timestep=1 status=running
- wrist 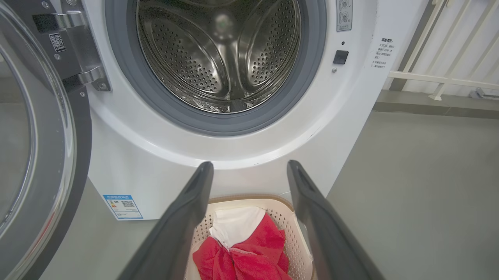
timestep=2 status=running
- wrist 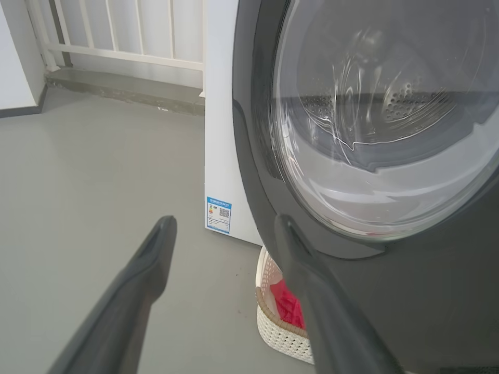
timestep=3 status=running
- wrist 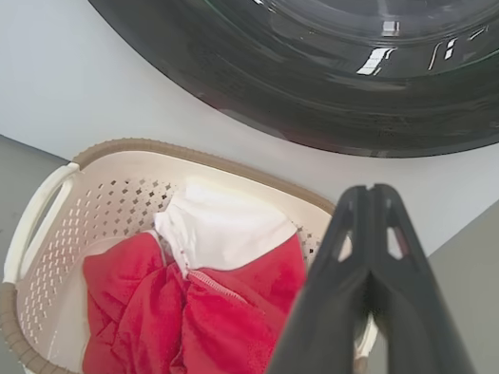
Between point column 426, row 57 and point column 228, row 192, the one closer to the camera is point column 426, row 57.
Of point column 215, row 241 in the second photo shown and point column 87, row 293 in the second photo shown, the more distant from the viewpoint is point column 215, row 241 in the second photo shown.
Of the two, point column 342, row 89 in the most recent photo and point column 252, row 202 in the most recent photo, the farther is point column 252, row 202 in the most recent photo.
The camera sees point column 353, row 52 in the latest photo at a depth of 0.419 meters.
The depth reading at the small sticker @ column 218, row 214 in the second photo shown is 0.655 meters.
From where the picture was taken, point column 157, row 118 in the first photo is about 0.375 meters away.
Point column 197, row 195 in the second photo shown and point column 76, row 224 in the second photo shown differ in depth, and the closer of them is point column 76, row 224 in the second photo shown.
